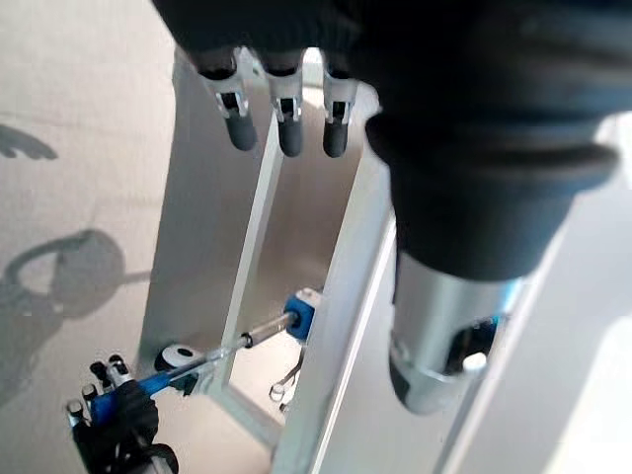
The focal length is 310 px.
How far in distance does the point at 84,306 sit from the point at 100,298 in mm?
28

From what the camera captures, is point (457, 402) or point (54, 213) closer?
point (457, 402)

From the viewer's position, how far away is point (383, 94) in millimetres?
61

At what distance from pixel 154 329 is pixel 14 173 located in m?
0.409

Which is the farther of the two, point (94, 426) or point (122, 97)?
point (122, 97)

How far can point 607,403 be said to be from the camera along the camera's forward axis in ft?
0.664

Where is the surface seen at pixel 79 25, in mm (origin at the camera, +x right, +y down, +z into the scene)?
(-349, -328, 433)

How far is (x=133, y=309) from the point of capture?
2.183ft

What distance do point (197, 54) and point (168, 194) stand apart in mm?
623

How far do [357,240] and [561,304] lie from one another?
7.43 inches

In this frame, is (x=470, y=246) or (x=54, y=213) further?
(x=54, y=213)

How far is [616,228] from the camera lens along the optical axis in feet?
0.658

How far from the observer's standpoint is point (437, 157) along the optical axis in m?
0.057

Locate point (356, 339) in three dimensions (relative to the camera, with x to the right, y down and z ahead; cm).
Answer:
(3.4, 8.6, 31.4)

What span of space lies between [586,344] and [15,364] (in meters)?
0.787

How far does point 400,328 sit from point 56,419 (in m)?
0.829

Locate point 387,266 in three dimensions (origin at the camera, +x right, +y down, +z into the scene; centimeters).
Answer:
(6.2, 1.1, 30.1)

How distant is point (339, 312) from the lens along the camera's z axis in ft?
1.174

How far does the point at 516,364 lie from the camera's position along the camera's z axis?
0.231 metres

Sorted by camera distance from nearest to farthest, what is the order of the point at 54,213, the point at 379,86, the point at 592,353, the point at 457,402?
the point at 379,86 < the point at 592,353 < the point at 457,402 < the point at 54,213

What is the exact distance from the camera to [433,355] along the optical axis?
0.264 feet

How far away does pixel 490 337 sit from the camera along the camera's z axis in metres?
0.075

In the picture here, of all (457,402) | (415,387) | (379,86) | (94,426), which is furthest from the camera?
(94,426)
